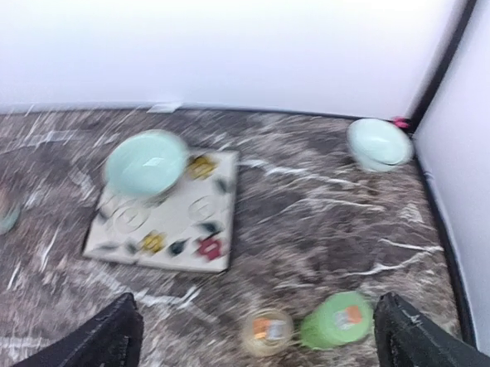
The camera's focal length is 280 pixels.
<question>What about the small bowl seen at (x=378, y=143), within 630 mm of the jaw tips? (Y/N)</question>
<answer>Y.</answer>
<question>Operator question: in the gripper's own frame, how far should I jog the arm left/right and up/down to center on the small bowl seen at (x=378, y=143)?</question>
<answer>Right by 211 mm, down by 75 mm.</answer>
